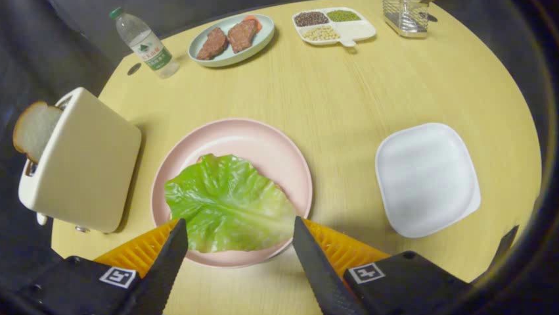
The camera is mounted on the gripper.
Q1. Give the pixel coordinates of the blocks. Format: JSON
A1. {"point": null}

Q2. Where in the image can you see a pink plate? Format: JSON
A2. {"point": [277, 146]}

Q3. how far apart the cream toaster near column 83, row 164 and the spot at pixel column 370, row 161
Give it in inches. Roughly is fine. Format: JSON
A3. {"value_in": 15}

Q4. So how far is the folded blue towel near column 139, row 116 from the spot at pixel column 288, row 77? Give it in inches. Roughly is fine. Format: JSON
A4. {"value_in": null}

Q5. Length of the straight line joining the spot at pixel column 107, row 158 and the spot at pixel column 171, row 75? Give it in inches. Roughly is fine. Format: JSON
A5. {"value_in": 11}

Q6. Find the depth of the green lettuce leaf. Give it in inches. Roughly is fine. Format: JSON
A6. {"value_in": 9}

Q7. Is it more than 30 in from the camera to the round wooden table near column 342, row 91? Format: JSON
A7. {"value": false}

